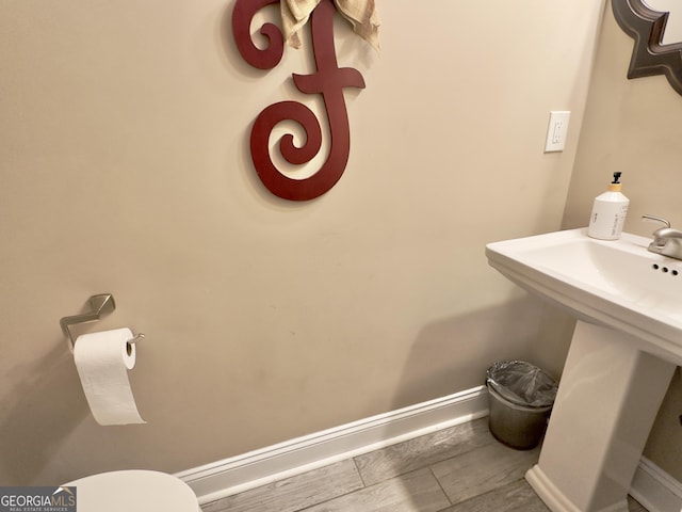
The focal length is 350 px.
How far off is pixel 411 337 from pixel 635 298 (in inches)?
25.3

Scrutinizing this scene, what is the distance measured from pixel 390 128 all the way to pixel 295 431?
1.03m

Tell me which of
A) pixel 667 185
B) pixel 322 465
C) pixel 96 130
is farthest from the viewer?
pixel 322 465

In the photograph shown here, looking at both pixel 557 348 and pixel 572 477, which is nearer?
pixel 572 477

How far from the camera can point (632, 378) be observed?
89 cm

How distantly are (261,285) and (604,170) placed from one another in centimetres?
115

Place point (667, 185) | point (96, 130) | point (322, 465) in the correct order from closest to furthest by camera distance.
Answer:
point (96, 130) → point (667, 185) → point (322, 465)

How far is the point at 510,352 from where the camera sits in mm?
1462

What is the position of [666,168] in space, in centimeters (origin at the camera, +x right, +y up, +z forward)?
(91, 24, 99)

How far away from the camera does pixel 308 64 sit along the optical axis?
872 mm

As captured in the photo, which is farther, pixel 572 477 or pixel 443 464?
pixel 443 464

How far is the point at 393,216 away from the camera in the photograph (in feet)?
3.54

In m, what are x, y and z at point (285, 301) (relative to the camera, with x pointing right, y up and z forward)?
(-0.17, -0.13, 1.05)

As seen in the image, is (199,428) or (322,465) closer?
(199,428)

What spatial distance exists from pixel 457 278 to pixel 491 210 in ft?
0.84

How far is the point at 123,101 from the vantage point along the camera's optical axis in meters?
0.77

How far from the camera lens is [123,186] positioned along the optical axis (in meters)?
0.82

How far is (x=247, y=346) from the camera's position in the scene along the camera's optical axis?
1057 millimetres

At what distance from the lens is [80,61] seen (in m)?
0.72

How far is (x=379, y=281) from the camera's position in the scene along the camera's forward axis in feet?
3.73

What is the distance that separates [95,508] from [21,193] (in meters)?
0.71

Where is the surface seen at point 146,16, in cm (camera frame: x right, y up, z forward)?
(-40, 50, 74)

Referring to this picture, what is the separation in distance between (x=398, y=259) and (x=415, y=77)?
53 centimetres
